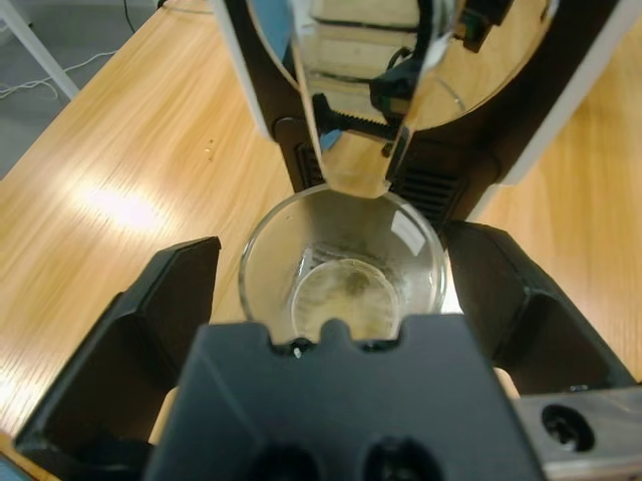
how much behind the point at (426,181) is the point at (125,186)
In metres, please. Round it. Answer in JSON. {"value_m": 0.15}
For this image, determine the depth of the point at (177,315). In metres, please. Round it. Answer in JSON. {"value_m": 0.09}
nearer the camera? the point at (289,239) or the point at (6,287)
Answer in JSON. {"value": "point at (289,239)"}
